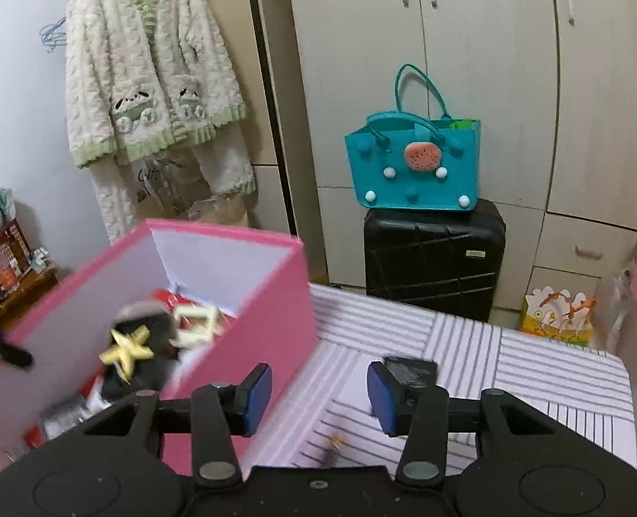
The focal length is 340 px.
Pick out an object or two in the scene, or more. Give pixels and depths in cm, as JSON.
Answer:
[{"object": "small battery", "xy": [336, 445], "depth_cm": 23.4}, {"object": "box", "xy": [249, 339], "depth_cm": 22.3}, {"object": "black flat card", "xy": [410, 369], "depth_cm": 28.0}, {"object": "teal bag", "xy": [415, 164], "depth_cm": 73.4}, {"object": "black suitcase", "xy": [433, 261], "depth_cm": 81.5}]

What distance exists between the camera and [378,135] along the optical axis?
29.27 inches

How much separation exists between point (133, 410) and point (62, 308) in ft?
0.931

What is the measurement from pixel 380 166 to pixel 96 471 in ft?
2.680

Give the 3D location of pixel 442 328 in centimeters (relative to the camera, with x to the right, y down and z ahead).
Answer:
(12.4, 6.9, 32.5)

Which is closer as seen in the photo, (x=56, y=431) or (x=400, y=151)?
(x=56, y=431)

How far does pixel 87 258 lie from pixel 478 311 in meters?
1.612

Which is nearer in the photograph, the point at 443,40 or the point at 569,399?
the point at 569,399

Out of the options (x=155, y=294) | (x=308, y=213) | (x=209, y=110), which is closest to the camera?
(x=155, y=294)

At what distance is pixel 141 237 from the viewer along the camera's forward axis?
35.7 cm

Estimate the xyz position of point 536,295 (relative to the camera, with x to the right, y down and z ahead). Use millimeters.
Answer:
(700, 101, 939)

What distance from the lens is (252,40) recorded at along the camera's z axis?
989 millimetres

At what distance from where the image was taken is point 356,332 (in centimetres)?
33.5

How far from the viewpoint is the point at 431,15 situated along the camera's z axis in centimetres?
68.9

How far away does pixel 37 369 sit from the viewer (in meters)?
0.240

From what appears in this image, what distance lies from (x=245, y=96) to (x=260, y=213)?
0.493 meters

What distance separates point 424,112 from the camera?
84.7 cm

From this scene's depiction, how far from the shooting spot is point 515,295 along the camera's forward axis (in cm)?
101.7
